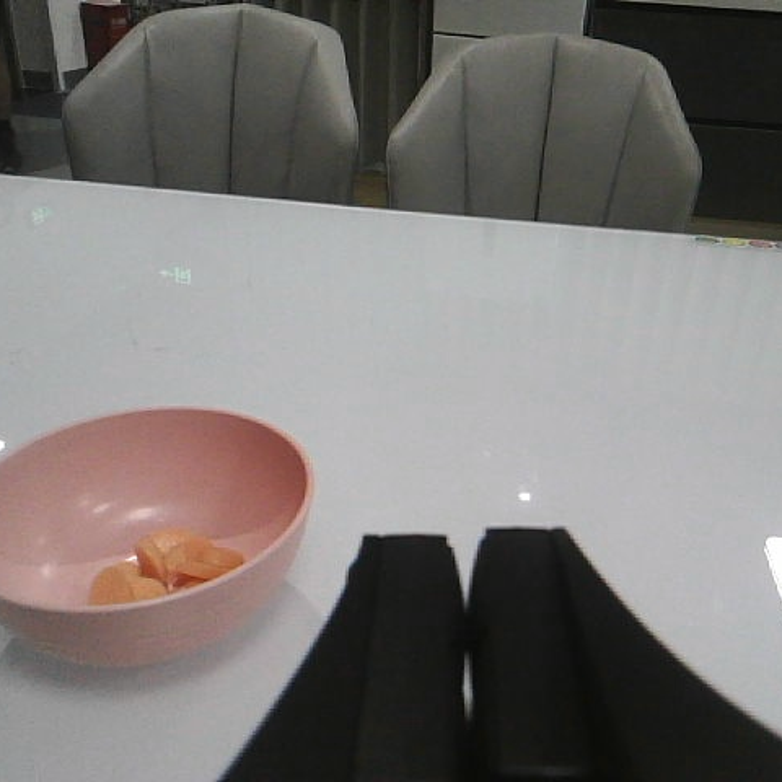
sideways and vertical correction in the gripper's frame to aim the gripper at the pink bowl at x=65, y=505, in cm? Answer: Go 16.8 cm left and 10.5 cm down.
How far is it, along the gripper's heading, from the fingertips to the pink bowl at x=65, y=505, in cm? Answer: Something like 20.6 cm.
